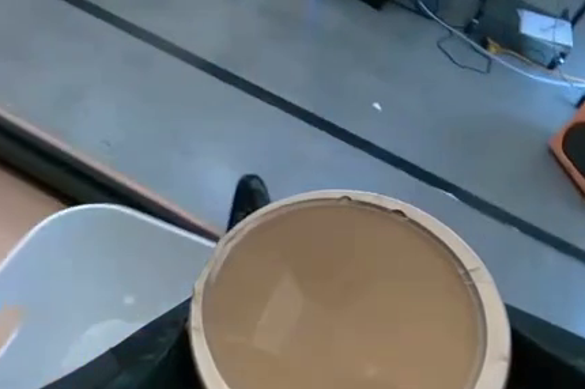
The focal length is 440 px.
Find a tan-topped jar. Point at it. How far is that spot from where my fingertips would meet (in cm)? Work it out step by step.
Where the fingertips would meet: at (331, 317), depth: about 10.9 cm
Tan-topped jar: at (348, 324), depth: about 8.3 cm
Forward = object depth - fingertip depth = 8.3 - 10.9 = -2.6 cm
Right of the fingertips: about 0.1 cm
Down from the fingertips: about -0.3 cm
Total distance = sqrt(forward^2 + right^2 + down^2) = sqrt((-2.6)^2 + 0.1^2 + (-0.3)^2) = 2.6 cm
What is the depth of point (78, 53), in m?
1.632
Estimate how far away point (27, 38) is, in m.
1.615
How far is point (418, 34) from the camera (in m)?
2.262
